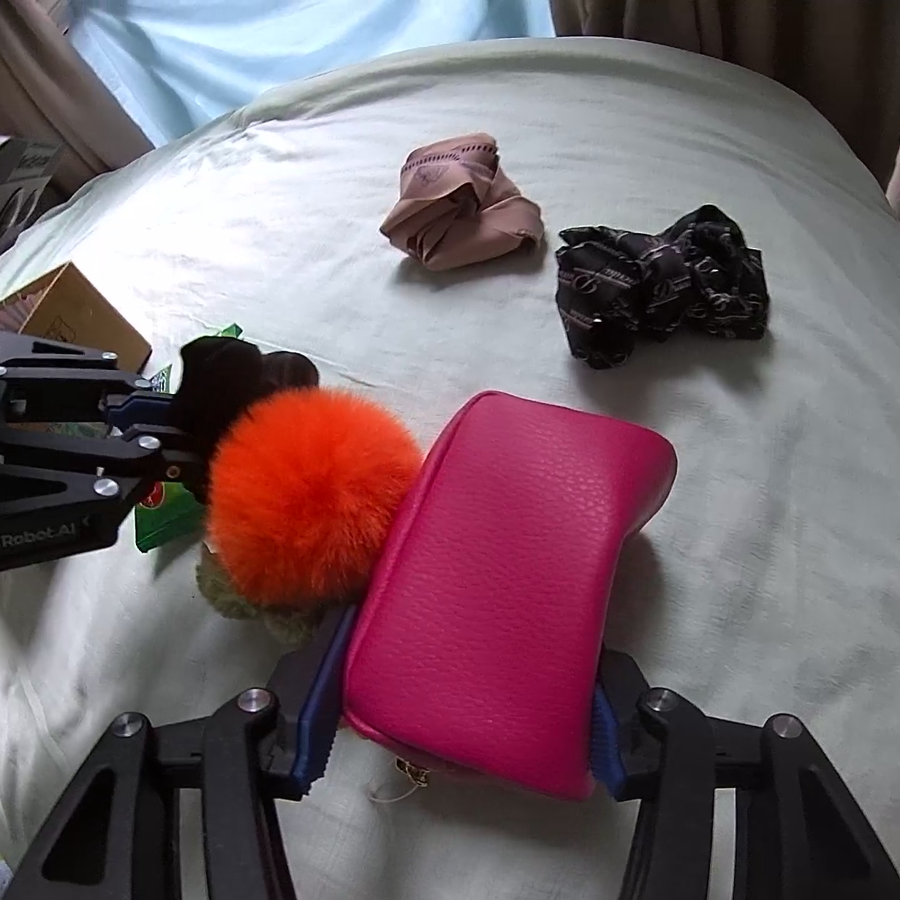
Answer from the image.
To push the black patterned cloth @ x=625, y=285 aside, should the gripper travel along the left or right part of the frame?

right

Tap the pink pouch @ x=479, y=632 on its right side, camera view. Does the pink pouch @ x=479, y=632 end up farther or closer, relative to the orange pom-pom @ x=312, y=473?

closer

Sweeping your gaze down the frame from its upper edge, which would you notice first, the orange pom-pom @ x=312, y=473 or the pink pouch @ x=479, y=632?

the orange pom-pom

